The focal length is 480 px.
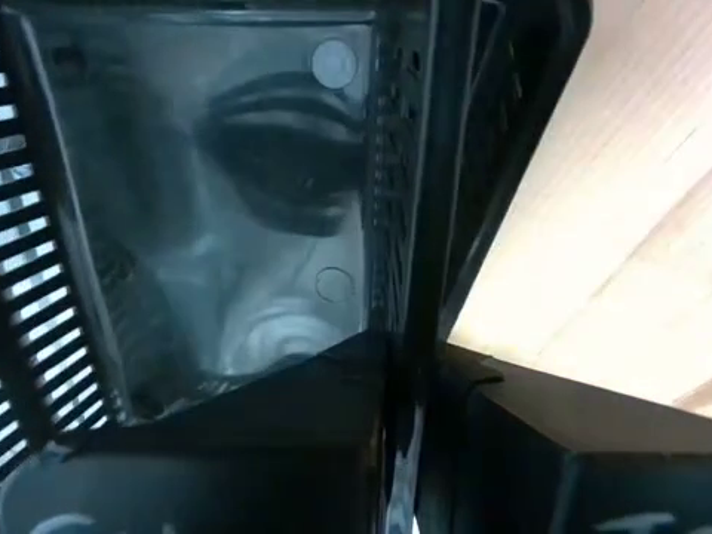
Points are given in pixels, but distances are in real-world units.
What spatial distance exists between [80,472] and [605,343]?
0.177 m

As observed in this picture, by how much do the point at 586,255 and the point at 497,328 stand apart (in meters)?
0.046

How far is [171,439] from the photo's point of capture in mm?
39

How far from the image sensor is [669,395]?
17.9cm

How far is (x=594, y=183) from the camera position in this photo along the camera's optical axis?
138 millimetres

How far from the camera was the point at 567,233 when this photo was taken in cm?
15.1

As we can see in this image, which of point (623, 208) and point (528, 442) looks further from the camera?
point (623, 208)

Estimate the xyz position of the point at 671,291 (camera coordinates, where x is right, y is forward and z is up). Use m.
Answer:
(0.099, 0.152, -0.008)

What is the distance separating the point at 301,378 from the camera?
0.063 meters

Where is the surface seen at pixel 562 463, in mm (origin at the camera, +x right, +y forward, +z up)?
(18, 42, -17)

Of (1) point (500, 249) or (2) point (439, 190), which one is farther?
(1) point (500, 249)

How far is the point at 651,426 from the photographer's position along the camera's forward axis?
4.8 cm

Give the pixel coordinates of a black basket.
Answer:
(162, 223)

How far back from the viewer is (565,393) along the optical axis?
2.36 inches

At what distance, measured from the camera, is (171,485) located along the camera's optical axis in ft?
0.118

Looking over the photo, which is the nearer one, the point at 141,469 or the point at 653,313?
the point at 141,469

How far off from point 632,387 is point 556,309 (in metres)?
0.047

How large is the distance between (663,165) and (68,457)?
0.478 feet
